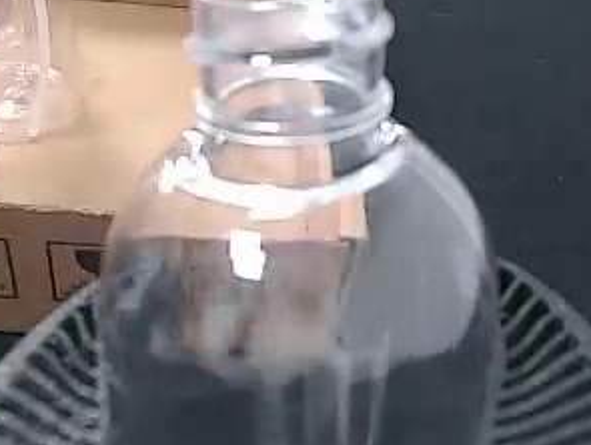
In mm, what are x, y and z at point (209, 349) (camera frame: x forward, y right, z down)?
(98, -9, 13)

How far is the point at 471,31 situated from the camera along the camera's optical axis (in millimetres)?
337

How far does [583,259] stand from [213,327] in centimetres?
19.7

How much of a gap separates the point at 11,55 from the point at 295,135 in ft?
0.65

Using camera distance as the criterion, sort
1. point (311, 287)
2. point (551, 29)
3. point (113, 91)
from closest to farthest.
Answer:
1. point (311, 287)
2. point (113, 91)
3. point (551, 29)

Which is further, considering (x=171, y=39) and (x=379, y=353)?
(x=171, y=39)

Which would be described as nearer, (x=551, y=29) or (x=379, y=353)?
(x=379, y=353)

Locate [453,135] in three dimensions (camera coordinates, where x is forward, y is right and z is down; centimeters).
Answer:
(30.0, 5.3, -2.9)

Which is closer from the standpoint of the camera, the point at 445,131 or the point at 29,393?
the point at 29,393

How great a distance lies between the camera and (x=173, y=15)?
0.33 metres

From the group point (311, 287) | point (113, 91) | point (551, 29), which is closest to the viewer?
point (311, 287)

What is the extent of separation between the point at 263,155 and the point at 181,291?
0.02 m

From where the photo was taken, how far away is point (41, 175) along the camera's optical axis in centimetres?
27.3

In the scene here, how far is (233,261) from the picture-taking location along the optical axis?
96 mm

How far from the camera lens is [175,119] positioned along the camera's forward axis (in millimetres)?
294

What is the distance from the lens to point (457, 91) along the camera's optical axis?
1.033 feet

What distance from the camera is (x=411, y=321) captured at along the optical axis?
3.87 inches

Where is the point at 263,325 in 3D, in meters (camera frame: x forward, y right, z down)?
(0.096, -0.003, 0.011)

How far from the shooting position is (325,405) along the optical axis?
9.7cm

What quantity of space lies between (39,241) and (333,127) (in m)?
0.14

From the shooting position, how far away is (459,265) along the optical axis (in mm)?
102

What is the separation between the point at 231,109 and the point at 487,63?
245mm
